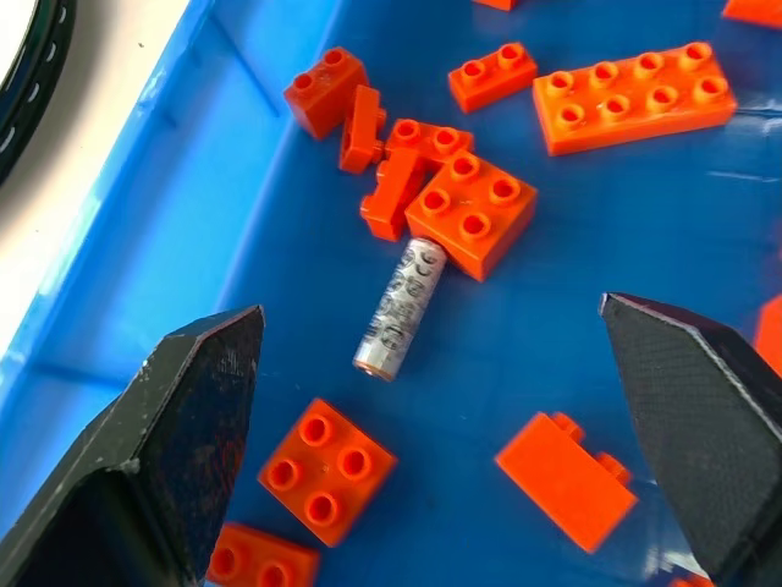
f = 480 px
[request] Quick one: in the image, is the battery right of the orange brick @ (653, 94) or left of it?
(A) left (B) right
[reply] A
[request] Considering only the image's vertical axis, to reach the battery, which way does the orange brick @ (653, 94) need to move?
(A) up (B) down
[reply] B
